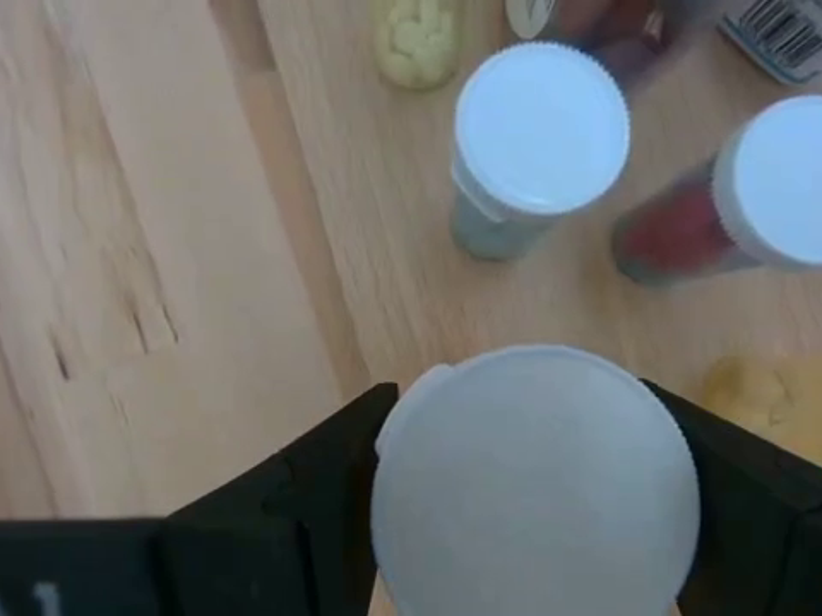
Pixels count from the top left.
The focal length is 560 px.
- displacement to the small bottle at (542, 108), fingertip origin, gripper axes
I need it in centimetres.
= 0.2 to the right, 5.5 up, 0.9 back
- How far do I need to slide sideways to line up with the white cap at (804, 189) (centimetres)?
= 4.2 to the right
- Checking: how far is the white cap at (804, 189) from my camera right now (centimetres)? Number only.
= 8.3
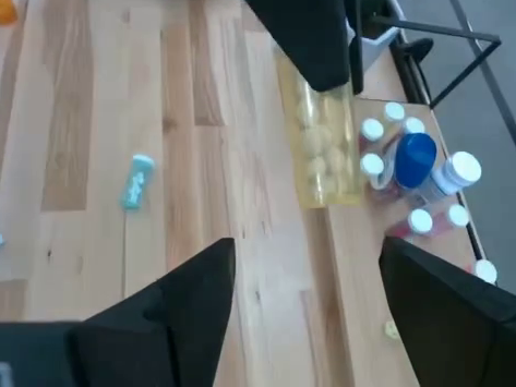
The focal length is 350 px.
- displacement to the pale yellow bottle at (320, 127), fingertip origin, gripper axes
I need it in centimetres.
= 0.2 to the right, 3.6 up, 1.3 forward
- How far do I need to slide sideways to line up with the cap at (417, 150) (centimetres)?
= 14.2 to the right
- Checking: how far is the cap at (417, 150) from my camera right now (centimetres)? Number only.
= 38.8
